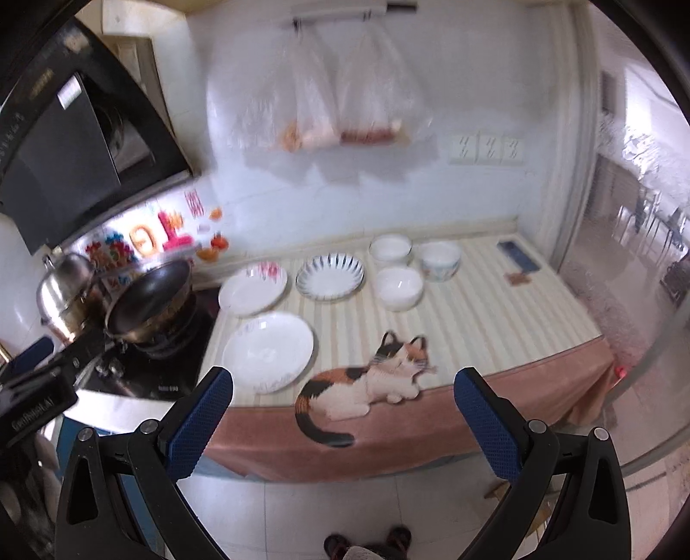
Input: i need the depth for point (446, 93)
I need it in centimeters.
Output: 48.8 centimeters
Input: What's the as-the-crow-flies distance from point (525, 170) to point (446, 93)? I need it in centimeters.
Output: 35.5 centimeters
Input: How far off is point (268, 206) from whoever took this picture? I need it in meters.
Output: 0.698 meters
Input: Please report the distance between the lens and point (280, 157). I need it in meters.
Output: 0.603 meters
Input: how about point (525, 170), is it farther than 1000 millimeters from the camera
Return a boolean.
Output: False
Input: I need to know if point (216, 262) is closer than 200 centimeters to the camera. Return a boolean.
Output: True
